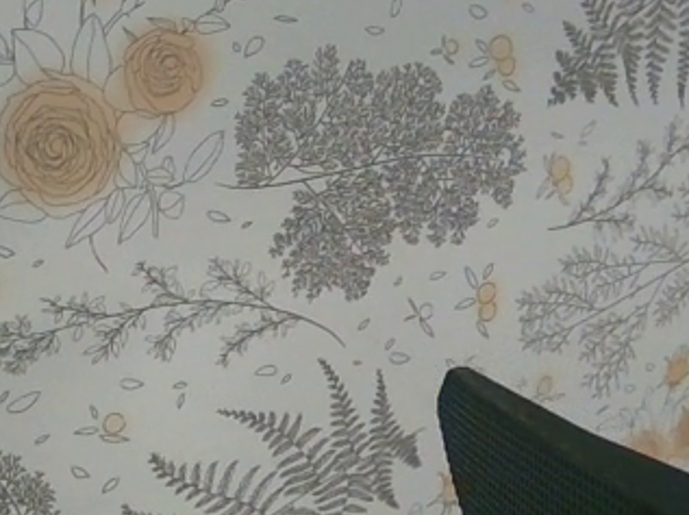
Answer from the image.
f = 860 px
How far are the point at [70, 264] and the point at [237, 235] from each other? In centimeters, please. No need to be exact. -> 6
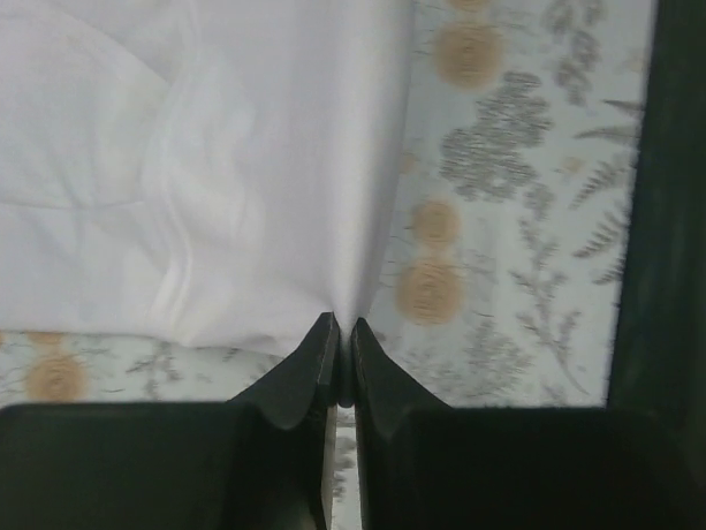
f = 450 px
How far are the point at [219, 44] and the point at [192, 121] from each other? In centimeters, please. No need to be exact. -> 5
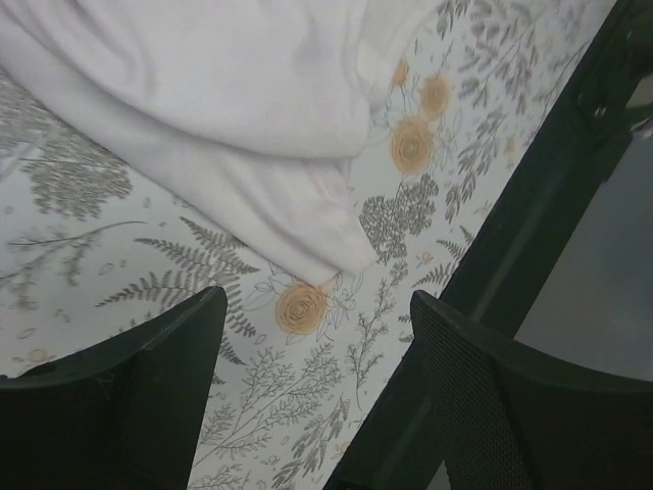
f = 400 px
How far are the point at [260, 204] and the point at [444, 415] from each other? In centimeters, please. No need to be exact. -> 18
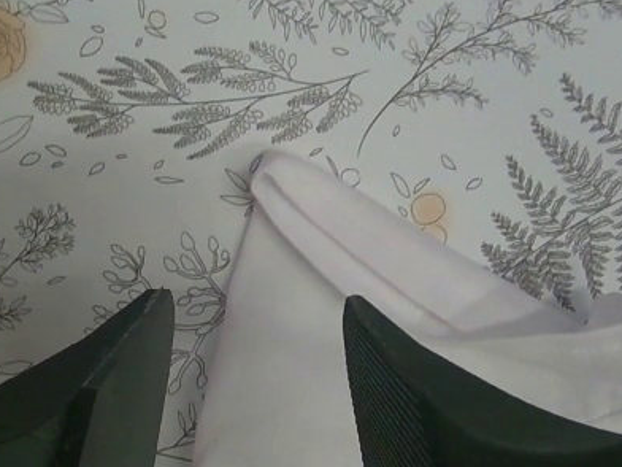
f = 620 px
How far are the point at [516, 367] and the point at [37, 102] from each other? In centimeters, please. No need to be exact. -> 19
